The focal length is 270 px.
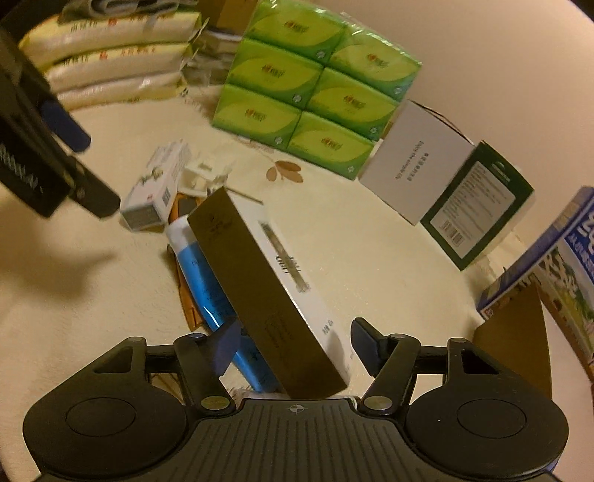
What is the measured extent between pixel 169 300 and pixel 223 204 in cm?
8.6

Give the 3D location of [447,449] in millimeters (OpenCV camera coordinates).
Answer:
(30, 38, 38)

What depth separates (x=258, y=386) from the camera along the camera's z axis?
0.171 m

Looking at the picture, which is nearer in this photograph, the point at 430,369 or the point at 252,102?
the point at 430,369

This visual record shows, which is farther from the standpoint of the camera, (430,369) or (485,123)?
(485,123)

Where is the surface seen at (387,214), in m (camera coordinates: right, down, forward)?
(0.154, -0.071, 0.443)

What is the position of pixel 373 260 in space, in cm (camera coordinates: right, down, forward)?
(9.7, 0.4, 33.7)

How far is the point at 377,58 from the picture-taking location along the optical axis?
1.062ft

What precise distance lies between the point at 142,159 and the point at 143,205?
12.9 cm

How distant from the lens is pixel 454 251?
44.0 cm

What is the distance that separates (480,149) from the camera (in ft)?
1.207

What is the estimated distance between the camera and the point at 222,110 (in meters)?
0.393

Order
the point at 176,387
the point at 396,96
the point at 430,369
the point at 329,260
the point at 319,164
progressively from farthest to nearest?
the point at 319,164 → the point at 396,96 → the point at 329,260 → the point at 176,387 → the point at 430,369

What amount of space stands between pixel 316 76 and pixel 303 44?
56 millimetres

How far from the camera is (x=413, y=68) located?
326 millimetres

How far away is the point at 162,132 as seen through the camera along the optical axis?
0.345 m

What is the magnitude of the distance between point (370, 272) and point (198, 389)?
279mm

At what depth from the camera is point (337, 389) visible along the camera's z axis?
141 millimetres

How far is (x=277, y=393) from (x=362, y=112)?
1.322ft

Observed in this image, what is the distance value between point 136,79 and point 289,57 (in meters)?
0.279

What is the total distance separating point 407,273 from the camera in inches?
13.84

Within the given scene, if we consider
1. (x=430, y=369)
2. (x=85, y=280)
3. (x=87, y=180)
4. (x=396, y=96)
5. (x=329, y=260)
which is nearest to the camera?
(x=430, y=369)

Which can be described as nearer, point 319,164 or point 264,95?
point 264,95
